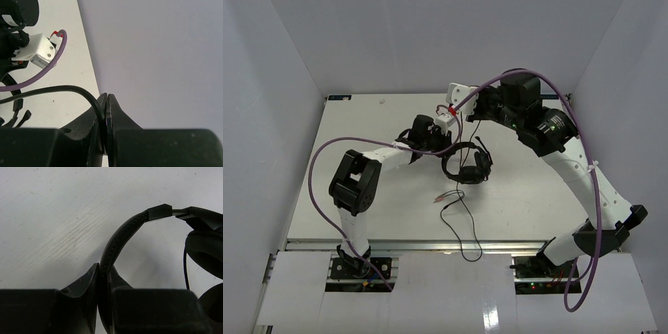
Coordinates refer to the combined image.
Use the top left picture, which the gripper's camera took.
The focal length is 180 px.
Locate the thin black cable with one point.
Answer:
[59, 87]

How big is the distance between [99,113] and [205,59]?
0.50 metres

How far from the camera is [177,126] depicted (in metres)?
0.61

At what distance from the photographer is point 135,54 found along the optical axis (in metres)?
0.63

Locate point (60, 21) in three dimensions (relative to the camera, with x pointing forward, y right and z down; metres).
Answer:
(0.636, -0.181, -0.222)

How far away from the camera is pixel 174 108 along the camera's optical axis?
604 mm

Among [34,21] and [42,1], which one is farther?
[42,1]

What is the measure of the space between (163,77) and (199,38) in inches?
6.43

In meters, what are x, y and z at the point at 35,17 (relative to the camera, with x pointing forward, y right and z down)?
(0.285, -0.122, -0.105)

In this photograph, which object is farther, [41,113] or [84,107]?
[84,107]

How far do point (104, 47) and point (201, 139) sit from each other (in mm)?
688

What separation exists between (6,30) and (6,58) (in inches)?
2.28

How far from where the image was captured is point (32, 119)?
53.5cm

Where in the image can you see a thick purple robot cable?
(52, 61)

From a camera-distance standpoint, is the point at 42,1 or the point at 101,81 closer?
the point at 42,1

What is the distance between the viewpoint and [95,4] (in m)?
0.67

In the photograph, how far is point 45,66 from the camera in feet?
1.08

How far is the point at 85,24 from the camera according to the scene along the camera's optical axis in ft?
2.39

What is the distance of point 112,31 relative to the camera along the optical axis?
66.3 centimetres
